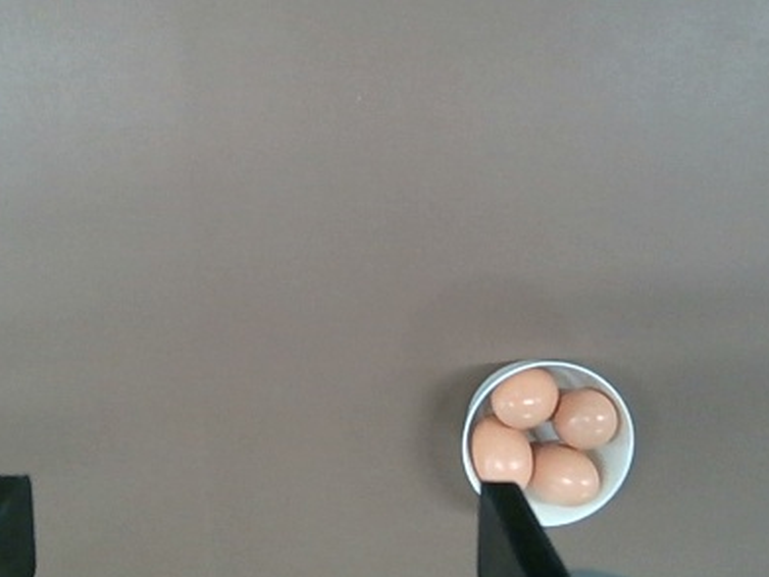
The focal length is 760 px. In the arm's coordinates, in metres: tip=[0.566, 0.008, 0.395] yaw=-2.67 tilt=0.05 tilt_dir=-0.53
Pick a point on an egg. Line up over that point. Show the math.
Egg: pixel (585, 419)
Where the gripper would land: (307, 262)
Gap right in the image ≈ 0.190 m
Gap up in the image ≈ -0.103 m
Image right, in the arm's axes = (cos(yaw), sin(yaw)) = (cos(-2.67), sin(-2.67)) = (-0.891, -0.454)
Image up, in the arm's axes = (-sin(yaw), cos(yaw)) = (0.454, -0.891)
Move = gap right * image right + gap up * image up = 0.190 * (-0.891, -0.454) + (-0.103) * (0.454, -0.891) = (-0.216, 0.006) m
Target = tip + move = (0.566, 0.008) + (-0.216, 0.006) = (0.350, 0.014) m
Distance to move = sqrt((-0.216)^2 + 0.006^2) = 0.216 m
Lined up before the move (within 0.02 m)? 0.216 >= 0.02, so no
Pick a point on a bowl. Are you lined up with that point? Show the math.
Bowl: pixel (611, 458)
Where the gripper would land: (307, 262)
Gap right in the image ≈ 0.212 m
Gap up in the image ≈ -0.136 m
Image right, in the arm's axes = (cos(yaw), sin(yaw)) = (cos(-2.67), sin(-2.67)) = (-0.891, -0.454)
Image up, in the arm's axes = (-sin(yaw), cos(yaw)) = (0.454, -0.891)
Move = gap right * image right + gap up * image up = 0.212 * (-0.891, -0.454) + (-0.136) * (0.454, -0.891) = (-0.251, 0.025) m
Target = tip + move = (0.566, 0.008) + (-0.251, 0.025) = (0.315, 0.033) m
Distance to move = sqrt((-0.251)^2 + 0.025^2) = 0.252 m
Lined up (within 0.02 m)? 0.252 >= 0.02, so no
